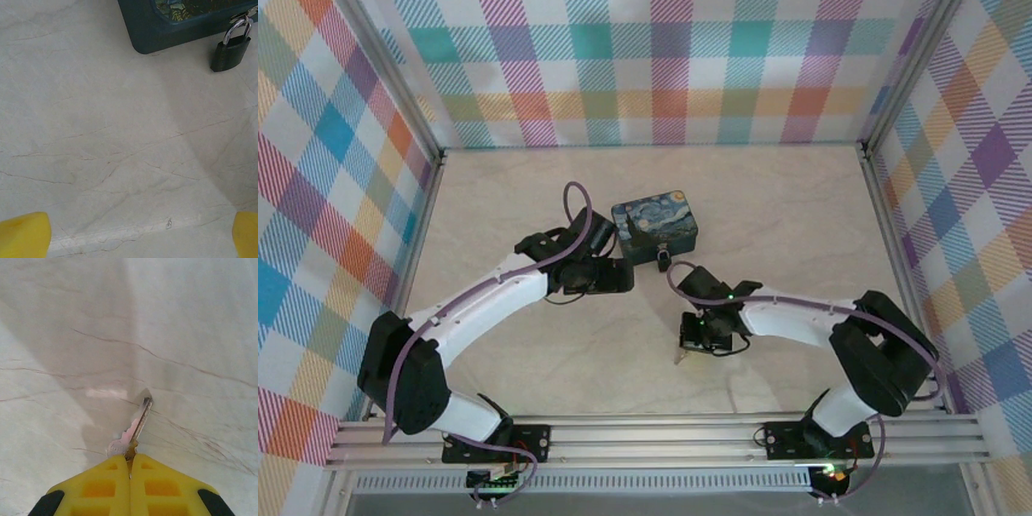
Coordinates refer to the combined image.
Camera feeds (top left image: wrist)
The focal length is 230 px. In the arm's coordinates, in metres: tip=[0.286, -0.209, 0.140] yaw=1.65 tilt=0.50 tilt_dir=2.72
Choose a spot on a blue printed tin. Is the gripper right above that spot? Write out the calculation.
Blue printed tin: at (190, 23)
Going straight down, the gripper lands at: (107, 173)
Offset right in the picture ~ 0.045 m
Offset up in the picture ~ 0.108 m
Picture right, in the arm's axes = (cos(yaw), sin(yaw)) = (cos(1.65), sin(1.65)) = (-0.079, 0.997)
Picture up, in the arm's axes = (-sin(yaw), cos(yaw)) = (-0.997, -0.079)
Move = offset right * picture right + offset up * picture up = 0.045 * (-0.079, 0.997) + 0.108 * (-0.997, -0.079) = (-0.111, 0.036) m
New position = tip + move = (0.286, -0.209) + (-0.111, 0.036) = (0.175, -0.173) m
Length of the move = sqrt((-0.111)**2 + 0.036**2) = 0.117 m
Lined up (within 0.02 m)? 0.117 >= 0.02, so no
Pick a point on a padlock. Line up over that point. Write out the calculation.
Padlock: at (230, 48)
Going straight down, the gripper lands at: (107, 173)
Offset right in the picture ~ 0.105 m
Offset up in the picture ~ 0.112 m
Picture right, in the arm's axes = (cos(yaw), sin(yaw)) = (cos(1.65), sin(1.65)) = (-0.079, 0.997)
Picture up, in the arm's axes = (-sin(yaw), cos(yaw)) = (-0.997, -0.079)
Move = offset right * picture right + offset up * picture up = 0.105 * (-0.079, 0.997) + 0.112 * (-0.997, -0.079) = (-0.120, 0.096) m
New position = tip + move = (0.286, -0.209) + (-0.120, 0.096) = (0.166, -0.113) m
Length of the move = sqrt((-0.120)**2 + 0.096**2) = 0.154 m
Lined up before the move (within 0.02 m)? 0.154 >= 0.02, so no
